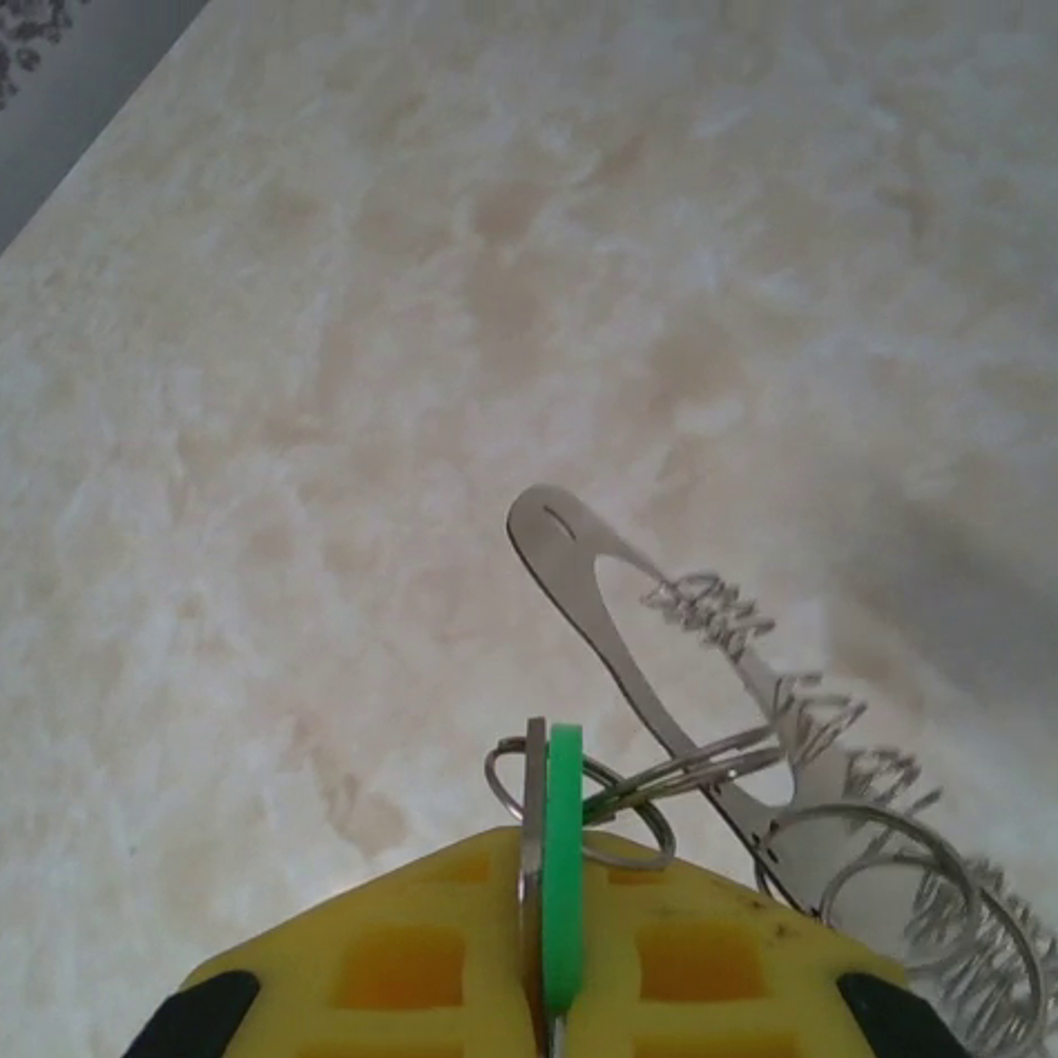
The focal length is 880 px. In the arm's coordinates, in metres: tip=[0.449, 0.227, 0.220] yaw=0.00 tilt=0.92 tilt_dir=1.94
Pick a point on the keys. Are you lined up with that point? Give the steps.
Keys: pixel (563, 829)
Going straight down, the gripper lands at: (833, 893)
Gap right in the image ~ 0.014 m, after correcting for the viewing angle (in raw pixels, the point is left of the landing spot)
Gap up in the image ~ 0.003 m
Image right, in the arm's axes = (cos(yaw), sin(yaw)) = (cos(0.00), sin(0.00)) = (1.000, 0.000)
Image up, in the arm's axes = (-sin(yaw), cos(yaw)) = (0.000, 1.000)
Move = gap right * image right + gap up * image up = 0.014 * (1.000, 0.000) + 0.003 * (0.000, 1.000) = (0.014, 0.003) m
Target = tip + move = (0.449, 0.227) + (0.014, 0.003) = (0.463, 0.230) m
Distance to move = sqrt(0.014**2 + 0.003**2) = 0.014 m
Lined up (within 0.02 m)? 0.014 < 0.02, so yes
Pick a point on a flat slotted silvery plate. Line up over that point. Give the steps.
Flat slotted silvery plate: pixel (581, 570)
Going straight down, the gripper lands at: (833, 893)
Gap right in the image ~ -0.079 m
Gap up in the image ~ 0.116 m
Image right, in the arm's axes = (cos(yaw), sin(yaw)) = (cos(0.00), sin(0.00)) = (1.000, 0.000)
Image up, in the arm's axes = (-sin(yaw), cos(yaw)) = (0.000, 1.000)
Move = gap right * image right + gap up * image up = -0.079 * (1.000, 0.000) + 0.116 * (0.000, 1.000) = (-0.079, 0.116) m
Target = tip + move = (0.449, 0.227) + (-0.079, 0.116) = (0.370, 0.343) m
Distance to move = sqrt((-0.079)**2 + 0.116**2) = 0.140 m
Lined up before moving (within 0.02 m)? 0.140 >= 0.02, so no
